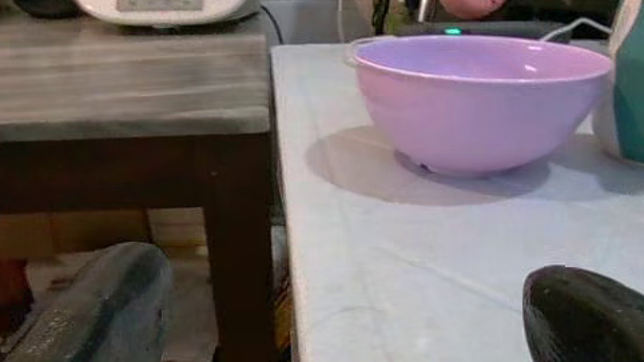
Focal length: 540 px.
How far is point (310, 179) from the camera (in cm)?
31.9
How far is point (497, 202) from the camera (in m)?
0.287
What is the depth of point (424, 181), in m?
0.314
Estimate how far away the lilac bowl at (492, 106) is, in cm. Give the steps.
Physical size ≈ 11.7 cm
Edge pixels: (368, 106), (592, 106)
Size in the image = 592 - 368 = 224 px
Depth = focal length * physical size / size in the image = 540 * 11.7 / 224 = 28.2 cm
